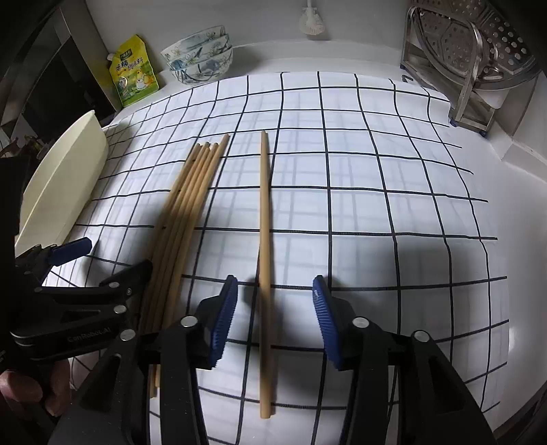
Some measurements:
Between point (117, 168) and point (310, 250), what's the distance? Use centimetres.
28.0 cm
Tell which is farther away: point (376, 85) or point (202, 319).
Point (376, 85)
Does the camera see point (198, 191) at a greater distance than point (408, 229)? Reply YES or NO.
YES
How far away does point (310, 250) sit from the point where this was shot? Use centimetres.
13.8 cm
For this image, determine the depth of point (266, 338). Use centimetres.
11.6 cm
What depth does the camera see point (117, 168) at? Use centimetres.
22.6 cm
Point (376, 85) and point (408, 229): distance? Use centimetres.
18.6 cm
